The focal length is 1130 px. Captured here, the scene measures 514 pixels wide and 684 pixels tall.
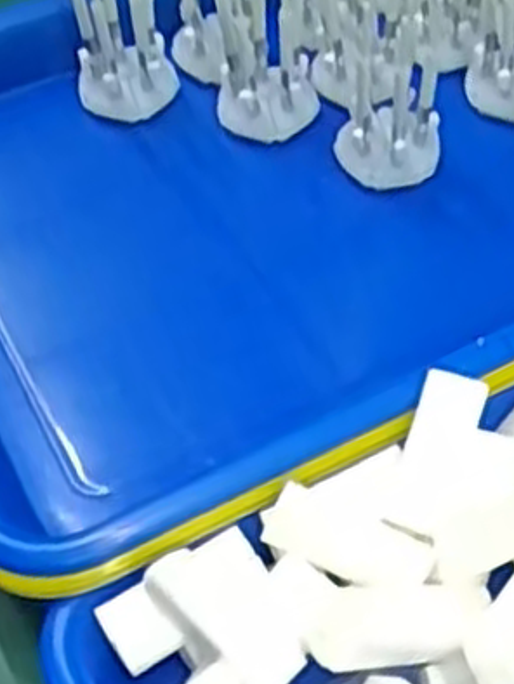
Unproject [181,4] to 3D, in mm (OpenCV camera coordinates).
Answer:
(-30, -135, 459)

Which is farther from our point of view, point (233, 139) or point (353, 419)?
point (233, 139)

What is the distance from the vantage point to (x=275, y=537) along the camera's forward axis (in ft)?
1.019

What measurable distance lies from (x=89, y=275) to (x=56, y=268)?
12 millimetres

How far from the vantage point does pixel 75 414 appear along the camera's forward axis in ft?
1.210

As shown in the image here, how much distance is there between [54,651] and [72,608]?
0.012 metres

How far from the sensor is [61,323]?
393 mm

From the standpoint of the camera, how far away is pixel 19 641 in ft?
1.099

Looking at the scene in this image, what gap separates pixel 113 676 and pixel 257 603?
0.045 metres

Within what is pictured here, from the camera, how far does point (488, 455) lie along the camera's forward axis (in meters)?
0.316

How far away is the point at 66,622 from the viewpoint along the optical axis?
12.08 inches

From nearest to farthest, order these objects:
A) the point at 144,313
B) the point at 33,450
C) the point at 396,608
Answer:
the point at 396,608, the point at 33,450, the point at 144,313

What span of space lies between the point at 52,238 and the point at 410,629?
0.691 ft

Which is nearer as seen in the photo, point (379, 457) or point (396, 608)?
point (396, 608)

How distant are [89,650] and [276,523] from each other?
61 millimetres

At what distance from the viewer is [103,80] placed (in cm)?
44.3

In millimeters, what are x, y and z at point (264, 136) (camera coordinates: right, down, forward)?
(3, -80, 443)

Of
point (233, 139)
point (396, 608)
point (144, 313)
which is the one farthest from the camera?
point (233, 139)

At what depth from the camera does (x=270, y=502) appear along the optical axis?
317 millimetres

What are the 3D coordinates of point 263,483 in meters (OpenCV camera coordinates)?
(0.002, 0.040, 0.317)

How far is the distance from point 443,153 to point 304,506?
0.567ft

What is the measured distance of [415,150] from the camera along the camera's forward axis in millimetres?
419

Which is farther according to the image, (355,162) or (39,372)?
(355,162)
